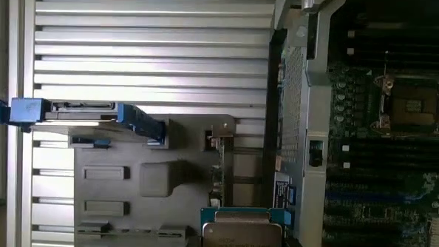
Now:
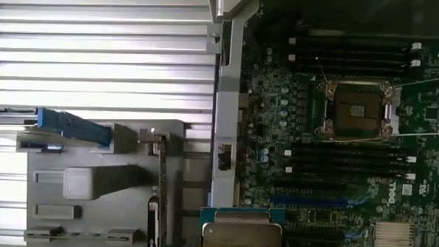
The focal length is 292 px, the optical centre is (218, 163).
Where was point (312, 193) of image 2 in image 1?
[366, 189]
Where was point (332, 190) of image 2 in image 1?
[387, 186]
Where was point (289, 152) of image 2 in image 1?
[347, 148]
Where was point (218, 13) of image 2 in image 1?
[305, 5]
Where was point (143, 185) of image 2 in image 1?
[192, 181]
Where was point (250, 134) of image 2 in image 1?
hidden
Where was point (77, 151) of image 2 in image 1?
[125, 146]
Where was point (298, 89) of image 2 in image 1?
[354, 84]
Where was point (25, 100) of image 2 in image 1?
[70, 95]
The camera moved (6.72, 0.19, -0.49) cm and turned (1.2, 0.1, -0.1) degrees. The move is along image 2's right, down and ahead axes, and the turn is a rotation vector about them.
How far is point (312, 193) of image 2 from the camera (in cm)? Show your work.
In image 1: (366, 189)
Lens distortion: small
Without the rotation = (366, 189) rotated by (-1.2, -0.1, 0.1) degrees = (366, 195)
Shift in x = 366 − 312 = 54 px
Pixels from centre = 366 − 218 = 148 px
Depth = (focal length × move right − pixels from centre × move ahead) ÷ shift = (292 × 6.72 − 148 × (-0.49)) ÷ 54 = (1962.24 − (-72.52)) ÷ 54 = 2034.76 ÷ 54 = 37.7 cm
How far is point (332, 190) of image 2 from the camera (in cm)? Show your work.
In image 1: (387, 186)
Lens distortion: small
Without the rotation = (387, 186) rotated by (-1.2, -0.1, 0.1) degrees = (387, 192)
Shift in x = 387 − 332 = 55 px
Pixels from centre = 387 − 218 = 169 px
Depth = (focal length × move right − pixels from centre × move ahead) ÷ shift = (292 × 6.72 − 169 × (-0.49)) ÷ 55 = (1962.24 − (-82.81)) ÷ 55 = 2045.05 ÷ 55 = 37.2 cm
